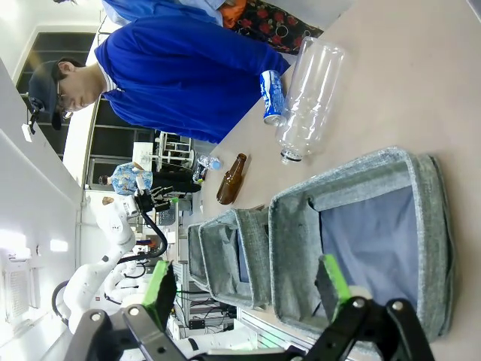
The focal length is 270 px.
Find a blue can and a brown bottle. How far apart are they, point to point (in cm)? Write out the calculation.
Blue can: pixel (271, 84), depth ≈ 58.5 cm
Brown bottle: pixel (231, 183), depth ≈ 81.3 cm
Difference across the image ≈ 24.6 cm
Depth difference = 81.3 - 58.5 = 22.8 cm
Distance = √(difference across the image² + depth difference²) = √(24.6² + 22.8²) = 33.5 cm
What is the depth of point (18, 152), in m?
2.29
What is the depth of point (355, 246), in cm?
37.7
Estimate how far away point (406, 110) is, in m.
0.30
